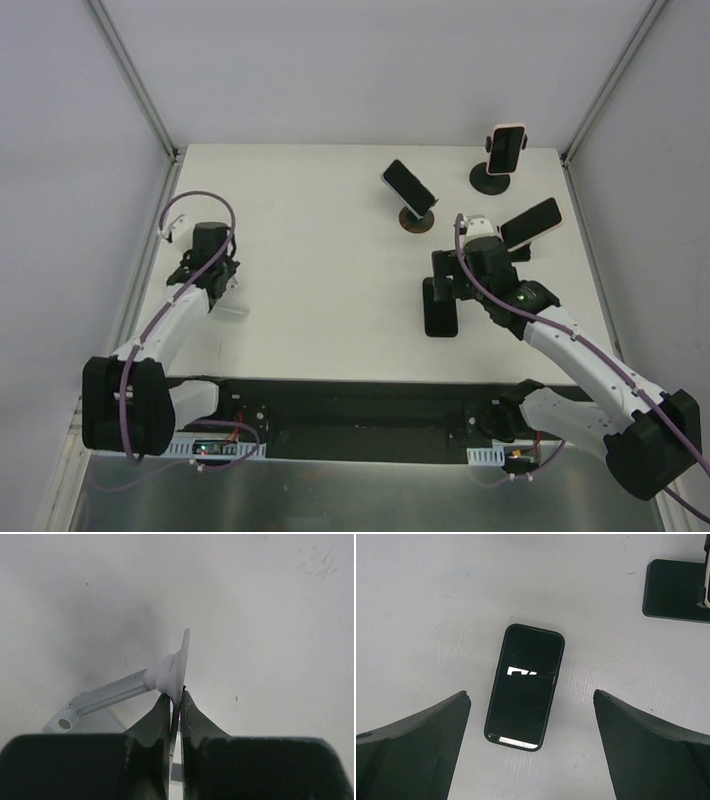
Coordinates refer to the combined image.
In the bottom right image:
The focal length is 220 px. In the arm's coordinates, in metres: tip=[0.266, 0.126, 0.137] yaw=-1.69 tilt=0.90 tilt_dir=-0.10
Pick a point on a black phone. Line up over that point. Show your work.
Black phone: pixel (524, 686)
Spot straight below the gripper: (534, 686)
Error right in the image ~ -0.013 m
Error up in the image ~ -0.001 m
Image right, in the arm's axes = (cos(yaw), sin(yaw)) = (cos(-1.69), sin(-1.69)) = (-0.119, -0.993)
Image up, in the arm's axes = (-sin(yaw), cos(yaw)) = (0.993, -0.119)
Move = error right * image right + error up * image up = -0.013 * (-0.119, -0.993) + (-0.001) * (0.993, -0.119) = (0.001, 0.013) m
Goal = tip + move = (0.266, 0.126) + (0.001, 0.013) = (0.267, 0.139) m
Distance to move = sqrt(0.001**2 + 0.013**2) = 0.013 m
Already lined up (within 0.02 m)? 0.013 < 0.02, so yes
